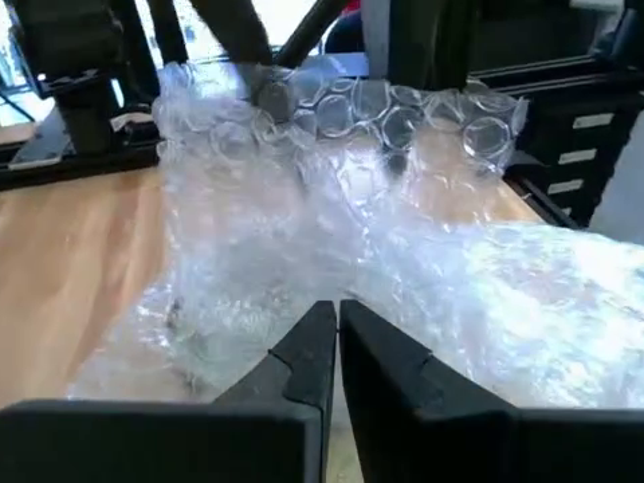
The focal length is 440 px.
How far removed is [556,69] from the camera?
50.0cm

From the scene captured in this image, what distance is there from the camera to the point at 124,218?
0.370m

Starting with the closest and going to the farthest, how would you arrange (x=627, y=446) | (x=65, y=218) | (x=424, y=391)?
1. (x=627, y=446)
2. (x=424, y=391)
3. (x=65, y=218)

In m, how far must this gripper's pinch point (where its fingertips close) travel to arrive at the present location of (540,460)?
0.075

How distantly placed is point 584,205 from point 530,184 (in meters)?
0.248

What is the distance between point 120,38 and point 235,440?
430 millimetres

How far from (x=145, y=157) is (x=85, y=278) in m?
0.163

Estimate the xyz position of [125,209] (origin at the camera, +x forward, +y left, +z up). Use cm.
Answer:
(37.9, 17.7, 2.8)

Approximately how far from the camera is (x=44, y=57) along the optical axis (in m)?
0.347

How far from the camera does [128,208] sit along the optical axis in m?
0.381

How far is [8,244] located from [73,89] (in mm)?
149

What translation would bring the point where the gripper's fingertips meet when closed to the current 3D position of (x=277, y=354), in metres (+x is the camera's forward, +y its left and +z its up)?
(-0.038, 0.011, 0.001)

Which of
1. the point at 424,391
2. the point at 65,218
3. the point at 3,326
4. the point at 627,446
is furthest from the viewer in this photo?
the point at 65,218

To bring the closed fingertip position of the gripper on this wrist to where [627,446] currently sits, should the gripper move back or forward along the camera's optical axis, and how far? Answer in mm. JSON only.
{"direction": "back", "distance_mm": 73}

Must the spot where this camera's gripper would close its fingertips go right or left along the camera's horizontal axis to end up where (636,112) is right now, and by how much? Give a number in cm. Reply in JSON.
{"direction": "right", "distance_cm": 34.2}

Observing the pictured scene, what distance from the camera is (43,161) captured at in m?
0.415

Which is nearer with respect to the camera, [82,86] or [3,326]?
[3,326]

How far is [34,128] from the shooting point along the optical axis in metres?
0.513

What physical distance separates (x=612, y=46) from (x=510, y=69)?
10.9 centimetres

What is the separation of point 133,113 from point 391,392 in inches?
19.32

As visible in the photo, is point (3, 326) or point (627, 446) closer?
point (627, 446)

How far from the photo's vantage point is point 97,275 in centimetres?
31.5

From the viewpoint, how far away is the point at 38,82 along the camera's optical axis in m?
0.358

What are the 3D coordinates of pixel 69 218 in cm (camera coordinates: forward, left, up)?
(37.4, 22.6, 2.1)

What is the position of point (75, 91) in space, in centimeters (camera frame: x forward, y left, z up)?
(38.2, 22.5, 13.6)

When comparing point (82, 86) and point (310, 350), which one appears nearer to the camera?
point (310, 350)

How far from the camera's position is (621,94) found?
488mm
